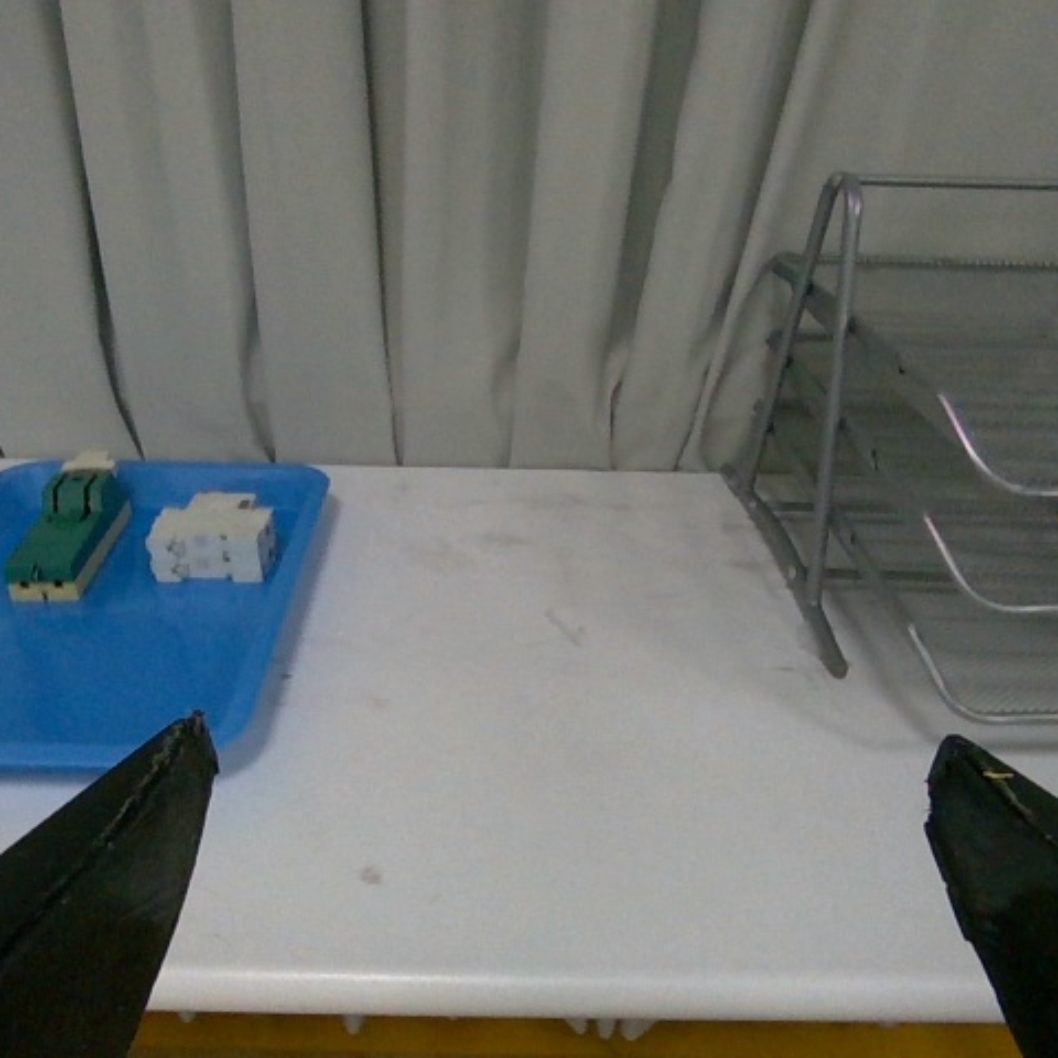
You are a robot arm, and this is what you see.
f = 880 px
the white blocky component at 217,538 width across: 82 mm.
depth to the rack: 475 mm.
